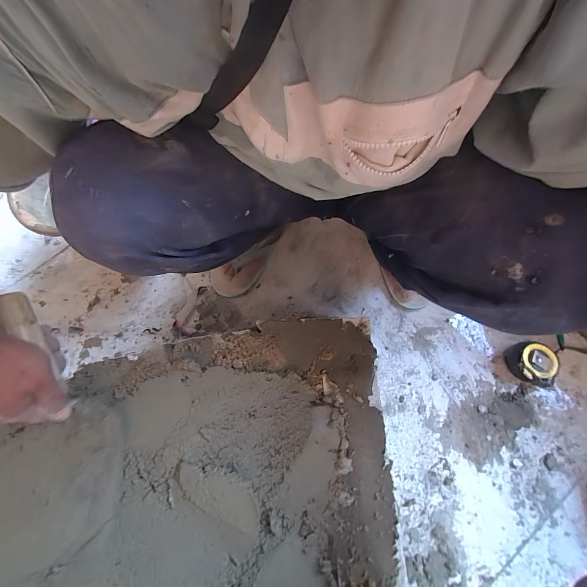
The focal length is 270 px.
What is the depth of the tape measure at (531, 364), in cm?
48.8
